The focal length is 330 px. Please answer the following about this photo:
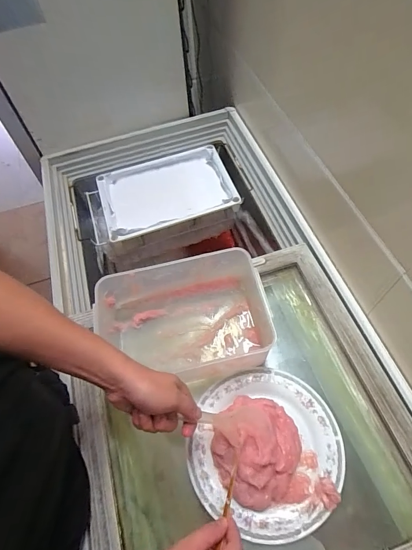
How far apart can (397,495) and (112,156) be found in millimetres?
1054

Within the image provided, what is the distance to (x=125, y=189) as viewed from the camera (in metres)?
1.049

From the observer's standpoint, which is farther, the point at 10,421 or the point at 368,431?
the point at 368,431

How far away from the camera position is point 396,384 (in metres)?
0.598

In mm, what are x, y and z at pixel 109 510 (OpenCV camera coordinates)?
(-157, 380, 537)

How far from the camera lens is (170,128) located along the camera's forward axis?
3.376ft

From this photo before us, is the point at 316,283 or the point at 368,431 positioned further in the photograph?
the point at 316,283

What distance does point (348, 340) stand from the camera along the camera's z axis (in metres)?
0.646

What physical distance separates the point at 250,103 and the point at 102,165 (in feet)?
1.668

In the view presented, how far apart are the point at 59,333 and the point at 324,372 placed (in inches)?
18.81

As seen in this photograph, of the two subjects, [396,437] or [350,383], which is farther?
[350,383]

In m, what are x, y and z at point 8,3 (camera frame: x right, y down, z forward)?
(-0.425, -0.584, 0.716)

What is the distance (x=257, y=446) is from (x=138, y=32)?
3.419ft

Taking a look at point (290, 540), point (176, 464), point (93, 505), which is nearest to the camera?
point (290, 540)

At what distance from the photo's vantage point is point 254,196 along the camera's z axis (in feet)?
3.061

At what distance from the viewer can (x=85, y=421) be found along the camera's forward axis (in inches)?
23.66

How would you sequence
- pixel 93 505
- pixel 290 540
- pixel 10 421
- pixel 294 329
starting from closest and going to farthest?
1. pixel 10 421
2. pixel 290 540
3. pixel 93 505
4. pixel 294 329

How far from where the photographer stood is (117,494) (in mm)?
554

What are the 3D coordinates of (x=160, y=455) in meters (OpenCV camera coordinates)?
(-0.084, 0.333, 0.611)

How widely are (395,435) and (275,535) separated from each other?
256 millimetres

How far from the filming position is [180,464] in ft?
1.992

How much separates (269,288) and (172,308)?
0.220m

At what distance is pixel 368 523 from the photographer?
53.8 cm
